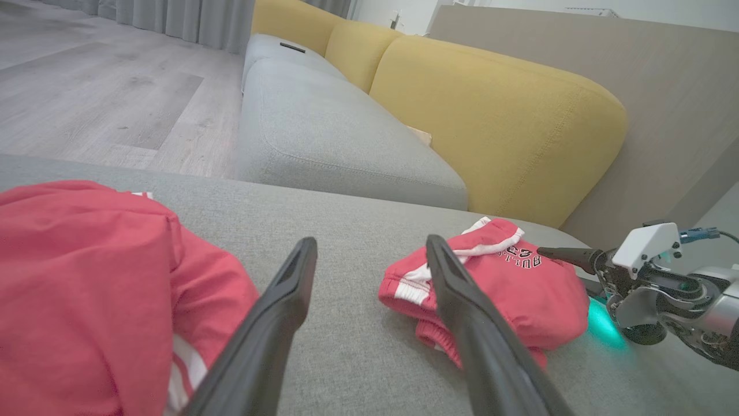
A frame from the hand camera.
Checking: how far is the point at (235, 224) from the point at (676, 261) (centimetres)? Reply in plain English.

roughly 40.4 cm

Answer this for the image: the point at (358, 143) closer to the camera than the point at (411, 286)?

No

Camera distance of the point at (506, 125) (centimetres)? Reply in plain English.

It's roughly 73.4 cm from the lens.

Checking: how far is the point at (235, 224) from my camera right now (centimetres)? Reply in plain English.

25.5 cm from the camera.

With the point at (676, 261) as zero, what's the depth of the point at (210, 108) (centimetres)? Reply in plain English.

Estimated 120.5 cm.

